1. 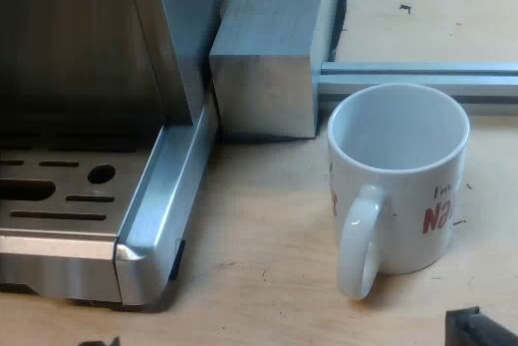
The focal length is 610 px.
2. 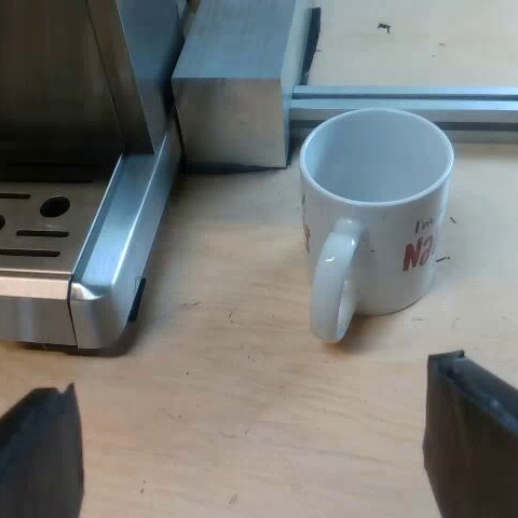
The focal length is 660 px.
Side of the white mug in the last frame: right.
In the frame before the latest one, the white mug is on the right.
